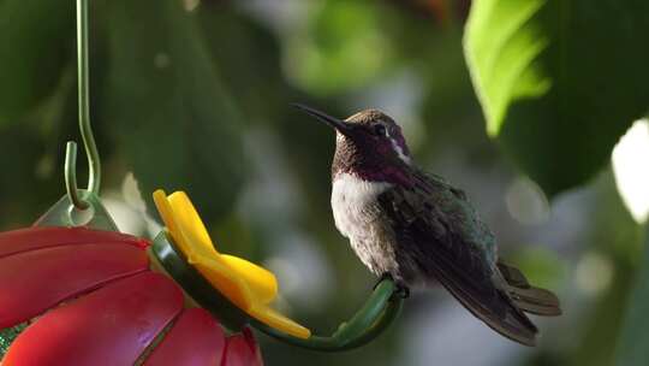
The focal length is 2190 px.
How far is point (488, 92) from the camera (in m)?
0.68
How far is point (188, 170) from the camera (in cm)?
79.5
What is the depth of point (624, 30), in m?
0.70
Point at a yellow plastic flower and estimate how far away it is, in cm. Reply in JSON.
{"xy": [224, 266], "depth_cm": 58.8}
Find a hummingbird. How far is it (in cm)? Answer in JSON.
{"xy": [422, 226], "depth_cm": 58.6}
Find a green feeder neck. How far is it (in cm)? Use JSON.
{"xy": [238, 317], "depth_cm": 61.3}
